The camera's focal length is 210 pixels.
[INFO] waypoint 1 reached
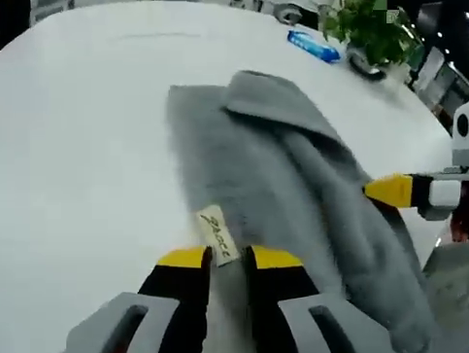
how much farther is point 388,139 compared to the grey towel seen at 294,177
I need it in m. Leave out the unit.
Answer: 0.157
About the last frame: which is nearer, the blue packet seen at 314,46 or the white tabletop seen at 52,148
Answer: white tabletop
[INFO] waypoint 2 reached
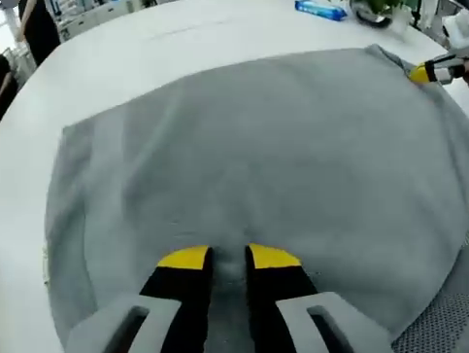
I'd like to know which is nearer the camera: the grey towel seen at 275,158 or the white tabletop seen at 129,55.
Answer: grey towel
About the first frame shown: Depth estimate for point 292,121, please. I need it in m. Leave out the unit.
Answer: 0.170
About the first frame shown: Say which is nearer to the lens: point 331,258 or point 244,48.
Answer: point 331,258
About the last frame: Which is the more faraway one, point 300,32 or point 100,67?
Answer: point 300,32
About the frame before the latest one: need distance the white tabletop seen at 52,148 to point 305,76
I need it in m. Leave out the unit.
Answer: 0.419
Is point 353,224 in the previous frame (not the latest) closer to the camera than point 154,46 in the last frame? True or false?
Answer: true
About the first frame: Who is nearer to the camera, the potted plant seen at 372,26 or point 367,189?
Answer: point 367,189
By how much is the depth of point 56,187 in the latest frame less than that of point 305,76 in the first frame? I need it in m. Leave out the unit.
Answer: 0.208
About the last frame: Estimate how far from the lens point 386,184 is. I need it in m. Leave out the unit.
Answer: 0.142
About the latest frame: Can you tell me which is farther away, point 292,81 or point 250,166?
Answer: point 292,81
